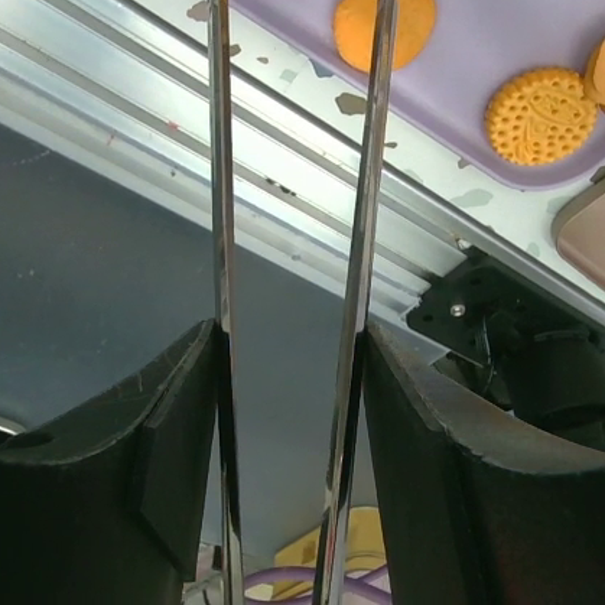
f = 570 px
[request] Rotate the picture 90 degrees clockwise: which edge, bottom or top, is the dotted orange round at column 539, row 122 now closer to?
[reply] bottom
[request] If a plan requires the dotted orange round to be right of the gripper in the camera view, is that requirement met?
[reply] yes
